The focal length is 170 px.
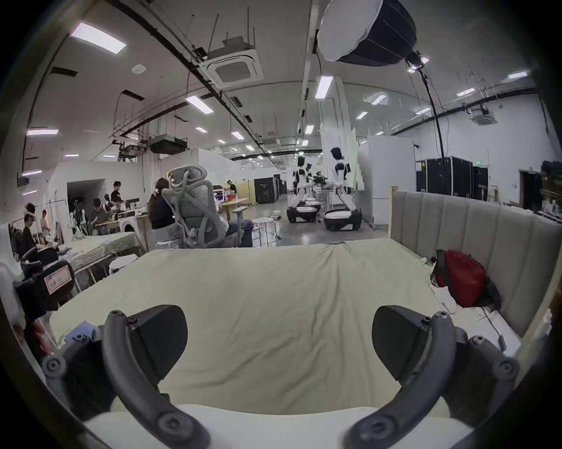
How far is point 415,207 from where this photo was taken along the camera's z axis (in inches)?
29.30

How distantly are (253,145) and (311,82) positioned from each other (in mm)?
3886

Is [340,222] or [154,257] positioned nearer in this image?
[154,257]

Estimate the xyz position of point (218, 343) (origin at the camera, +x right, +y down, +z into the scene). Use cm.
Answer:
(-18.0, 34.3, 37.7)

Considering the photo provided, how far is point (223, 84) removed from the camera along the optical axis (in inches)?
98.12

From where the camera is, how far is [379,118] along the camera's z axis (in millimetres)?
5537

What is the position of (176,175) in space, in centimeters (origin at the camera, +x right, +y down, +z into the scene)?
(-81.1, -37.8, 109.0)

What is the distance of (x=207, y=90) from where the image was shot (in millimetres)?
3427

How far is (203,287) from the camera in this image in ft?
2.21

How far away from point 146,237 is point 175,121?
614.5 cm

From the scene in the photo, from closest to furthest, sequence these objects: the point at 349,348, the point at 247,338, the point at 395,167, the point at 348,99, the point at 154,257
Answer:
the point at 349,348
the point at 247,338
the point at 154,257
the point at 395,167
the point at 348,99

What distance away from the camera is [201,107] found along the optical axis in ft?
11.38

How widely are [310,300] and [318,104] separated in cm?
675.2

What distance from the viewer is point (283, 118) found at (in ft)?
21.83

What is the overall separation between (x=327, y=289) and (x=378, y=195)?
2788 millimetres

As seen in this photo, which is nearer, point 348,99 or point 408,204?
point 408,204

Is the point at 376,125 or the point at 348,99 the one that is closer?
the point at 348,99

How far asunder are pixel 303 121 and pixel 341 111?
199.2 centimetres

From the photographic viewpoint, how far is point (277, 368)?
30.4 cm

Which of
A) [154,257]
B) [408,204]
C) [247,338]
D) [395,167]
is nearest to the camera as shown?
[247,338]

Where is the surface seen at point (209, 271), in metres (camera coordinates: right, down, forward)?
(-0.389, 0.254, 0.826)

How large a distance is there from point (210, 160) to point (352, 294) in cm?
732.1

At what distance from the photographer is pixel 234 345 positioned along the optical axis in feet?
1.23
